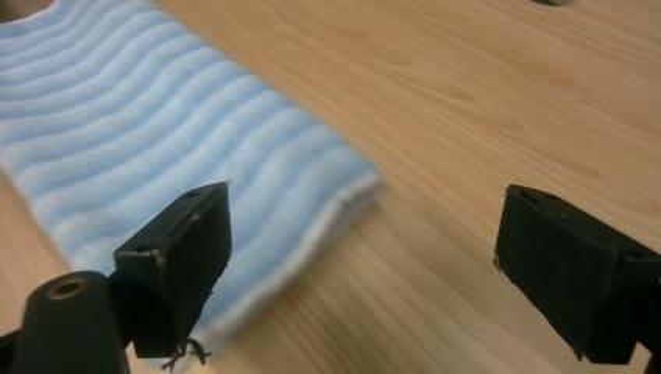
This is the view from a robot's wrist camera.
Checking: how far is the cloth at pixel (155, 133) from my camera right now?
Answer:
0.202 meters
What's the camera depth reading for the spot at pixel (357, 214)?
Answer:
0.176 meters
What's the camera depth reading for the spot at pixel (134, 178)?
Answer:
0.185 meters
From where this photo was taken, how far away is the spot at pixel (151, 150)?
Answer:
0.196 meters
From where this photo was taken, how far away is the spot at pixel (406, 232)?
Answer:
0.172 meters
